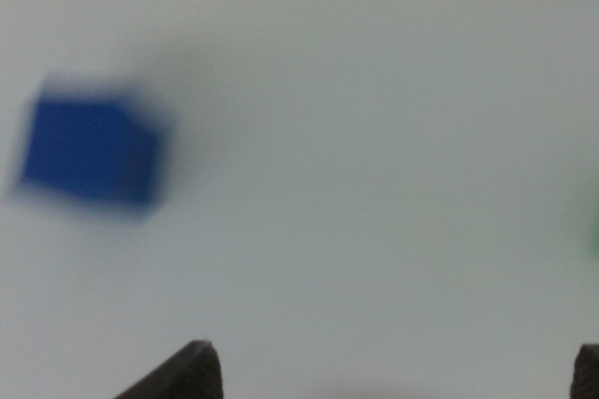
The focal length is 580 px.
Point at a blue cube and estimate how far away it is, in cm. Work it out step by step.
Position in the image: (93, 159)
Edge pixels: (88, 201), (99, 96)
Size in the image = √((99 - 88)² + (201 - 96)²) = 106 px
Physical size ≈ 5.0 cm
Distance from the camera = focal length × physical size / size in the image = 580 × 5.0 / 106 = 27.4 cm
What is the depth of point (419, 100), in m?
0.315
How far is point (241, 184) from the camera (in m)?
0.319
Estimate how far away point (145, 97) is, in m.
0.328
